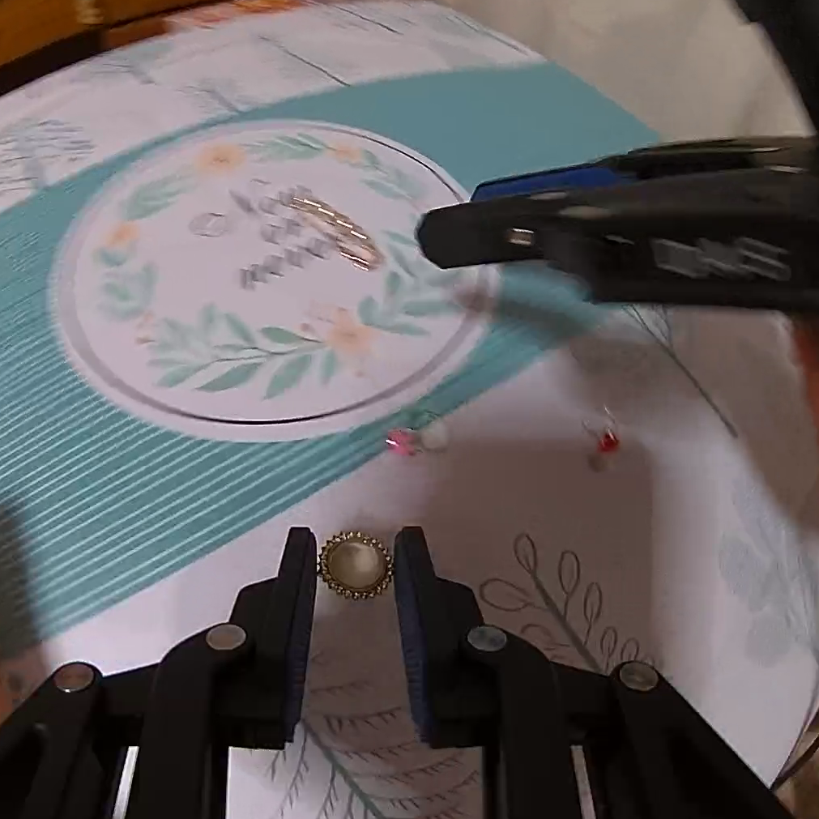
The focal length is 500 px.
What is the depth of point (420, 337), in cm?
19.0
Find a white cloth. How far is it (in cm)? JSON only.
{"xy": [513, 518], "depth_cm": 16.0}
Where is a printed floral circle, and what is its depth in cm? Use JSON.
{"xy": [268, 288], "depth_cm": 19.7}
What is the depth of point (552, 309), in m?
0.203
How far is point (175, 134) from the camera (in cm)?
25.0
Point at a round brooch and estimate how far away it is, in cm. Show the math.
Position in the image: (355, 567)
Edge pixels: (355, 531), (355, 599)
Apparent size = 599 - 531 = 68 px
True size ≈ 2.0 cm
Depth = focal length * true size / apparent size = 500 * 2.0 / 68 = 14.7 cm
